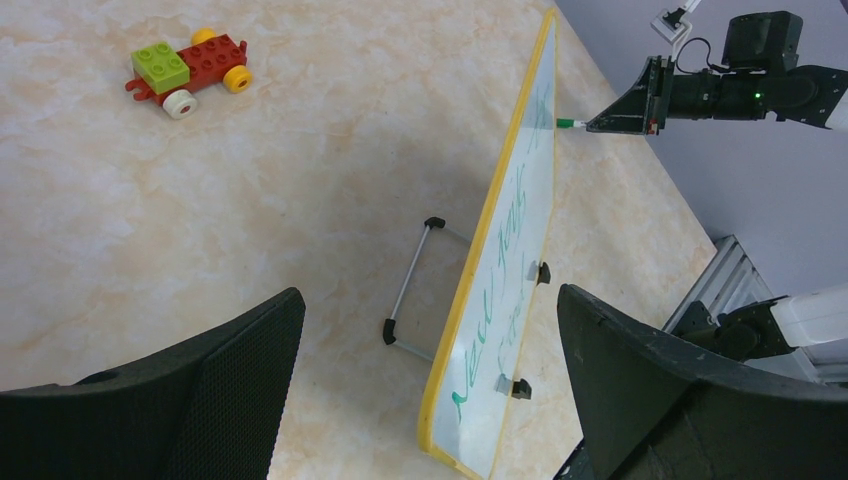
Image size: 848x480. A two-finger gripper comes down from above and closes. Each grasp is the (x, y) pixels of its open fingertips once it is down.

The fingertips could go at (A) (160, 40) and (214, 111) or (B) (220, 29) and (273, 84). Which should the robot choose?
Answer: A

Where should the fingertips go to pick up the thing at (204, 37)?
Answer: [[163, 38], [216, 100]]

